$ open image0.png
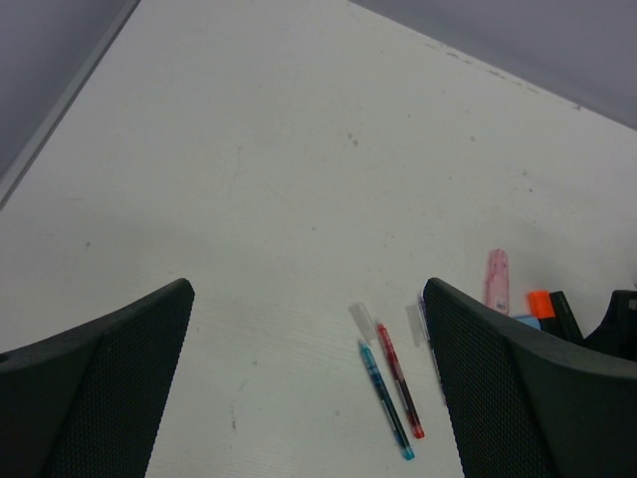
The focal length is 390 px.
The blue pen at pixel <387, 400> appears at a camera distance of 38.0 cm.
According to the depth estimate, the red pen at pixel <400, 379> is 39.1 cm from the camera.
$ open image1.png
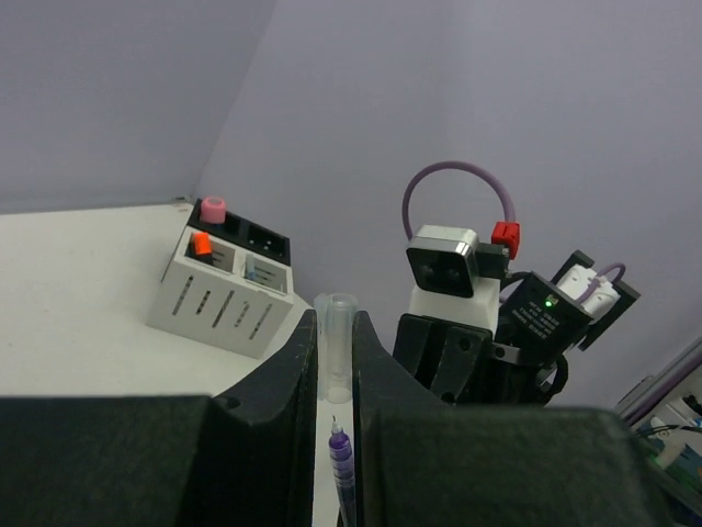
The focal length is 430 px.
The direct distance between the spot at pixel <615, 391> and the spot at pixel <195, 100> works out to 101.0 cm.
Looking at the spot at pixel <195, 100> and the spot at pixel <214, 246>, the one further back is the spot at pixel <195, 100>.
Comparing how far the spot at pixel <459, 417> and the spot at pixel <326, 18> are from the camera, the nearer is the spot at pixel <459, 417>.
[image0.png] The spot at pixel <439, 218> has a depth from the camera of 47.9 cm.
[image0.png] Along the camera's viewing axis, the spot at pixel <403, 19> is 60.0 cm out.
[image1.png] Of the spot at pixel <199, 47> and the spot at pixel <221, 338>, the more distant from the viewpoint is the spot at pixel <199, 47>.
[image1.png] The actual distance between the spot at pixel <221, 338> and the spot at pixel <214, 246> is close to 14.9 cm.
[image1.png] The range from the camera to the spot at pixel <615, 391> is 77.1 cm.
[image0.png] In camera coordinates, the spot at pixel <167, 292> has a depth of 13.1 cm.
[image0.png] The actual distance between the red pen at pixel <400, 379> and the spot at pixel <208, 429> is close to 18.8 cm.
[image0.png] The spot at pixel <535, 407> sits 7.4 cm from the camera.
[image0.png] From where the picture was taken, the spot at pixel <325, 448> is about 35.6 cm away.
